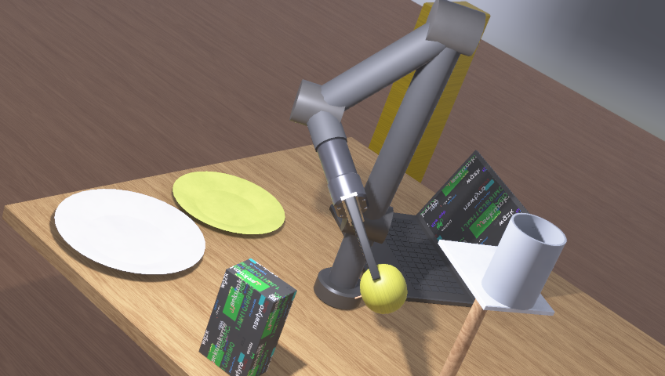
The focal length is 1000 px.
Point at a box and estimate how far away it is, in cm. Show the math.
Location: (247, 319)
Endpoints: (213, 307), (281, 332)
Size in the image = √((281 − 213)² + (332 − 307)²) = 72 px
Actual size ≈ 10.9 cm
Depth = focal length × actual size / size in the image = 1000 × 10.9 / 72 = 151.4 cm
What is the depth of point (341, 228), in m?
1.749
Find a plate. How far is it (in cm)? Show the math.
Location: (129, 231)
Endpoints: (55, 213), (204, 250)
Size in the image = √((204 − 55)² + (250 − 213)²) = 154 px
Actual size ≈ 26.3 cm
Depth = focal length × actual size / size in the image = 1000 × 26.3 / 154 = 170.8 cm
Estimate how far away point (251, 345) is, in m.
1.487
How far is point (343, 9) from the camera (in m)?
5.947
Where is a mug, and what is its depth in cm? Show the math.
Location: (523, 261)
Endpoints: (502, 303), (544, 219)
Size in the image = √((544 − 502)² + (303 − 219)²) = 94 px
Actual size ≈ 13.0 cm
Depth = focal length × actual size / size in the image = 1000 × 13.0 / 94 = 138.3 cm
